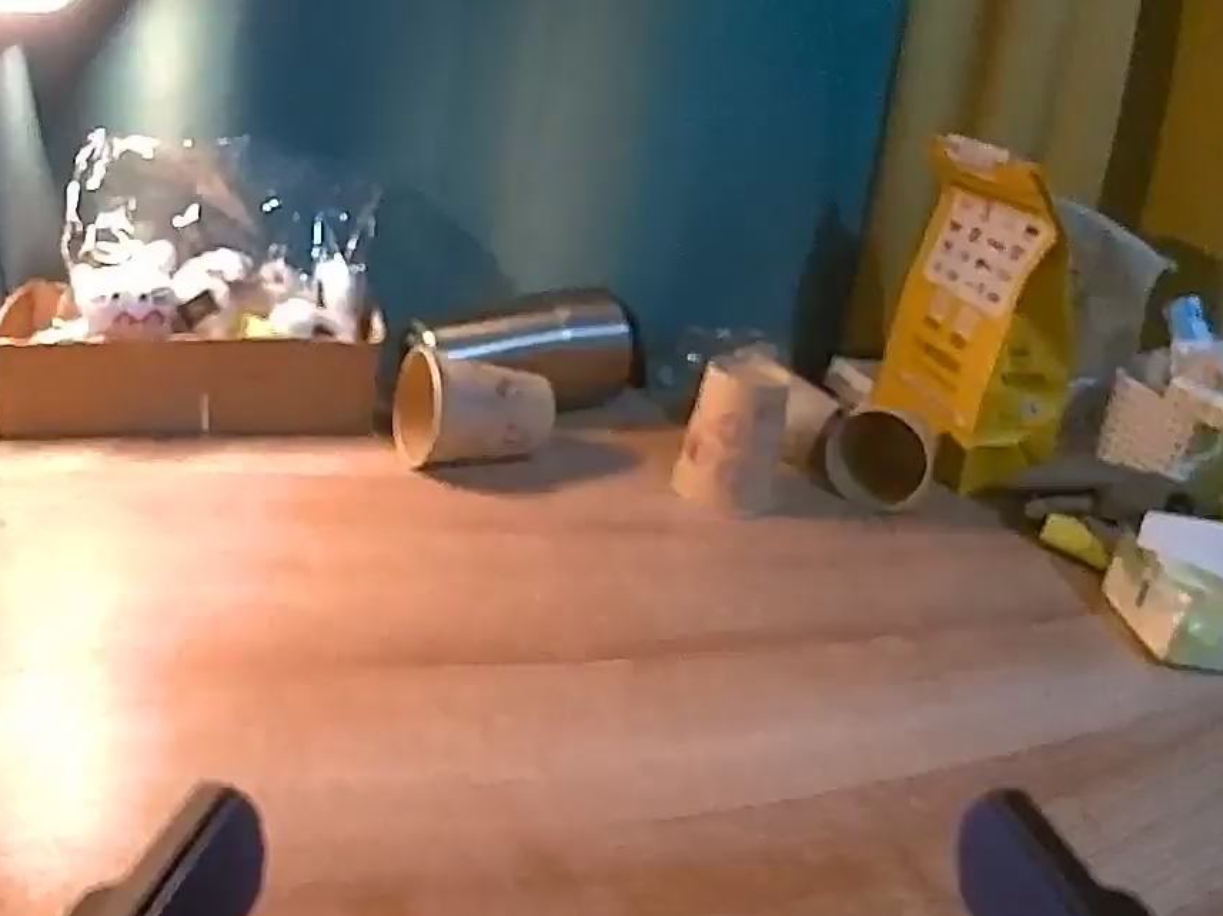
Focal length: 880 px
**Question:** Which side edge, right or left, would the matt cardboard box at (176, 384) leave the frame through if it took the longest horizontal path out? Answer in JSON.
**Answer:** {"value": "right"}

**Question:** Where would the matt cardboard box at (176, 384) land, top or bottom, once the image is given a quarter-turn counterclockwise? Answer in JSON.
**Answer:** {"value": "bottom"}

